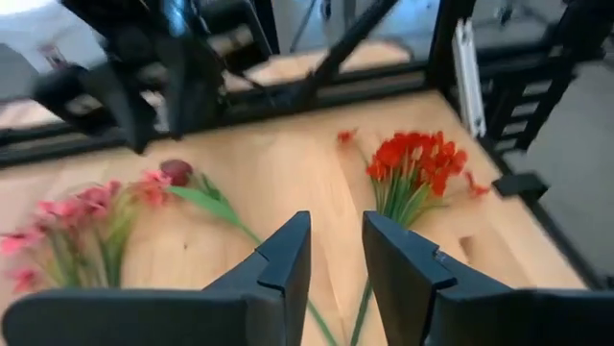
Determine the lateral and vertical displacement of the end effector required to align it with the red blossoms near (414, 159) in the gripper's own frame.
The gripper should go 114 millimeters to the right and 51 millimeters down.

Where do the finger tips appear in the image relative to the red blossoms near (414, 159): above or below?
In the image, the finger tips are below the red blossoms near (414, 159).

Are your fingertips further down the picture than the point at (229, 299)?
No.

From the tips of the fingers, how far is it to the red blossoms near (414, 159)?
About 285 millimeters straight-line.

